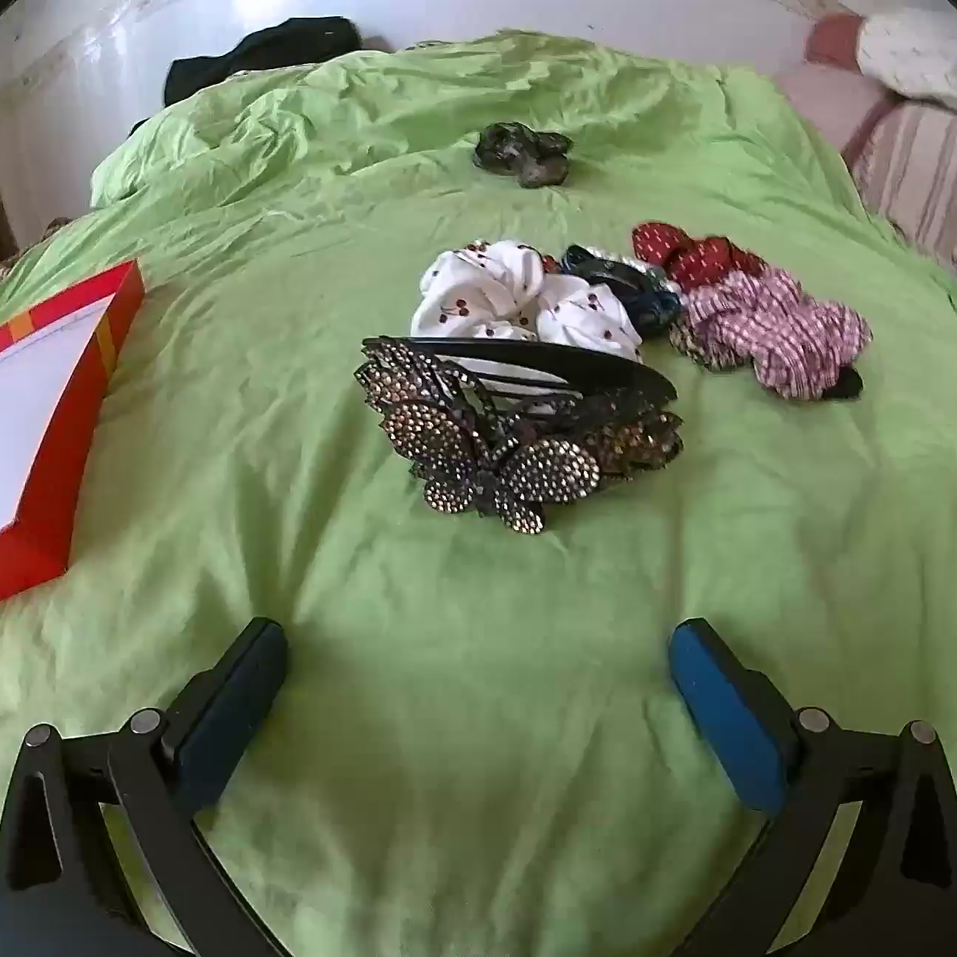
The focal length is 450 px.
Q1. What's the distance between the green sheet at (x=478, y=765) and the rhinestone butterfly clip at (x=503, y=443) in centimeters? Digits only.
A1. 7.5

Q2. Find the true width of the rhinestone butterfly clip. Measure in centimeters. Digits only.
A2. 5.1

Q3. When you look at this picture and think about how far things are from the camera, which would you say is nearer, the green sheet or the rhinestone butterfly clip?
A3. green sheet

